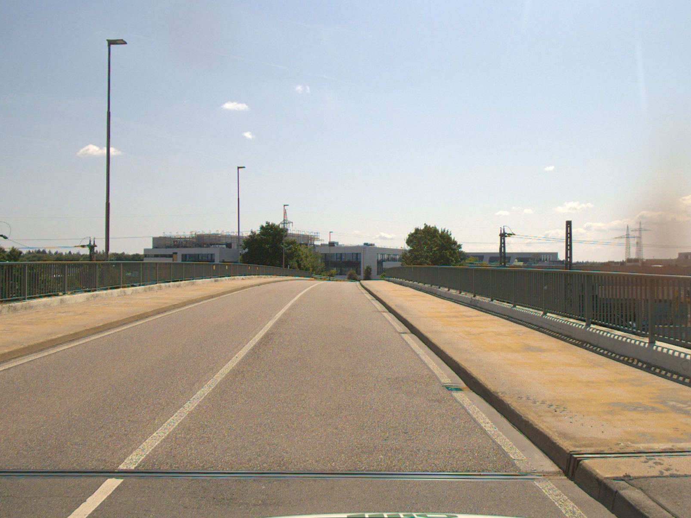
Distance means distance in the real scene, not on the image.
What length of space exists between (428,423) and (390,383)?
1876 millimetres

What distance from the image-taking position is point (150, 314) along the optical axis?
18105 millimetres

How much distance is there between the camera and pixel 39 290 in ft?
58.7

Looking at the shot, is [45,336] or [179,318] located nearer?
[45,336]

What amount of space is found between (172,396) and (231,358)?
285 centimetres

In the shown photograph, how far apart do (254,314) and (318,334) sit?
5.41 meters

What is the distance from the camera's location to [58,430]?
6.22 m

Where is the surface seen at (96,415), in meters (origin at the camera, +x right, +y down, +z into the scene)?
(-2.40, 1.44, 6.80)

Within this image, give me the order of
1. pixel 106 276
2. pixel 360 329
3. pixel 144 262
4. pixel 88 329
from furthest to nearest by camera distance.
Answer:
1. pixel 144 262
2. pixel 106 276
3. pixel 360 329
4. pixel 88 329

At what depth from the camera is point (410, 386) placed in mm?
8538

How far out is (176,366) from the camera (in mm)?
9712

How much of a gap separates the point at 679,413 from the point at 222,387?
4880mm

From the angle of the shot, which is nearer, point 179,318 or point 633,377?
point 633,377

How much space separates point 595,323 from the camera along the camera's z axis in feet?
39.4

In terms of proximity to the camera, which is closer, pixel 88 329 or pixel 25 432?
pixel 25 432

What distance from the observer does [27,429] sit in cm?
621

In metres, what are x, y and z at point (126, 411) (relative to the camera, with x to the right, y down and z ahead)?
(-2.14, 1.42, 6.89)

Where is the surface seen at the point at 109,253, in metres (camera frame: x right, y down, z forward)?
(-8.08, -0.17, 24.11)

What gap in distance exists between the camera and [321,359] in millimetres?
10550

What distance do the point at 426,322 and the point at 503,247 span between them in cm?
5877

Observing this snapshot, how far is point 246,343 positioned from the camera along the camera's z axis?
12.5 meters

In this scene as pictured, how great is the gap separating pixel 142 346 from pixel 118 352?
65cm

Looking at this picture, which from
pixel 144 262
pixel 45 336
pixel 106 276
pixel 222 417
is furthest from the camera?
pixel 144 262
